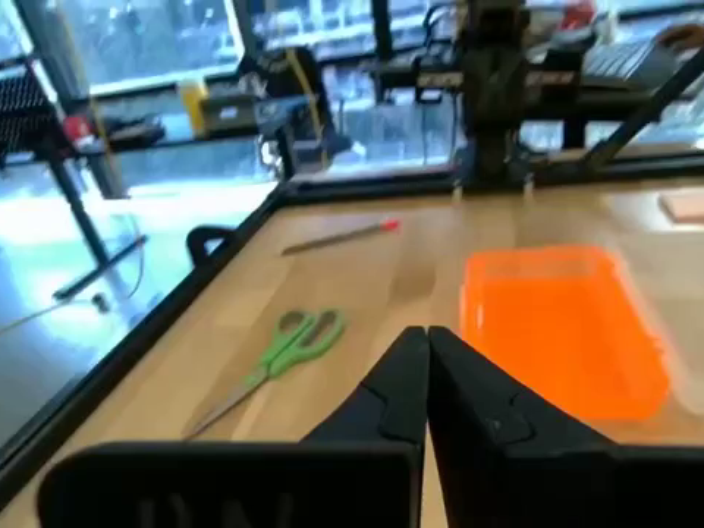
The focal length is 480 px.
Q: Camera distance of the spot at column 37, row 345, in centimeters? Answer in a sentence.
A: From the viewpoint of this photo, the spot at column 37, row 345 is 245.6 cm away.
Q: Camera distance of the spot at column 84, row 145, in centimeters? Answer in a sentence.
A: From the viewpoint of this photo, the spot at column 84, row 145 is 332.1 cm away.
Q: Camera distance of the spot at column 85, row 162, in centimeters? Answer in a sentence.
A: From the viewpoint of this photo, the spot at column 85, row 162 is 362.4 cm away.
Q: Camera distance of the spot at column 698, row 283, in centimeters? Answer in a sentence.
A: From the viewpoint of this photo, the spot at column 698, row 283 is 43.5 cm away.
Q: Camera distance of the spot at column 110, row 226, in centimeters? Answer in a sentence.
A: From the viewpoint of this photo, the spot at column 110, row 226 is 369.0 cm away.
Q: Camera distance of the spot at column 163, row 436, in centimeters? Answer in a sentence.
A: From the viewpoint of this photo, the spot at column 163, row 436 is 39.0 cm away.
